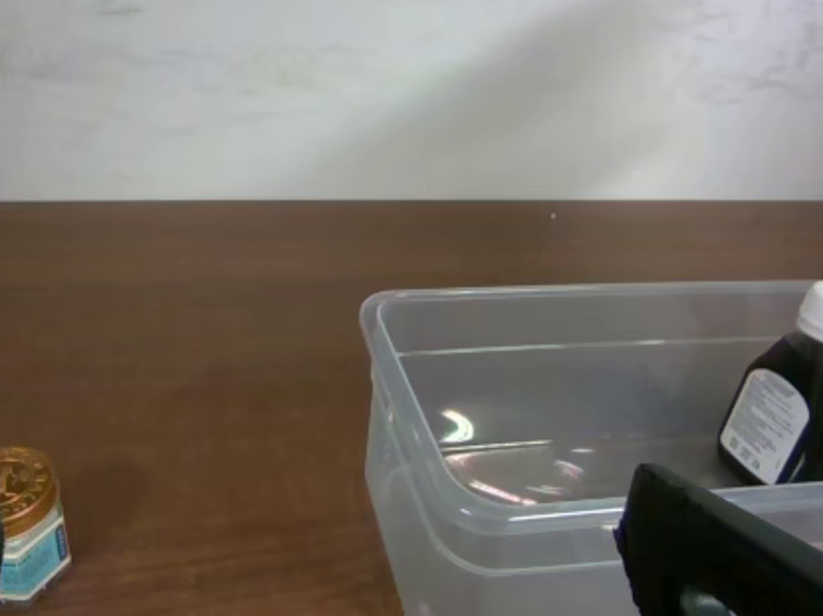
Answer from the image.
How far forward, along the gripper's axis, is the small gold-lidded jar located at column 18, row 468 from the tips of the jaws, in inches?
4.7 inches.
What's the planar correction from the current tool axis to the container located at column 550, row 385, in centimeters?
12.1 centimeters right; 12.6 centimeters down.
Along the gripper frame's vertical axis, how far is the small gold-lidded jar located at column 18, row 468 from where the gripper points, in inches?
4.1 inches down.
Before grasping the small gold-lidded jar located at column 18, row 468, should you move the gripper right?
No.
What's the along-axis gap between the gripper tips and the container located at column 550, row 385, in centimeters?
20.3 centimeters.
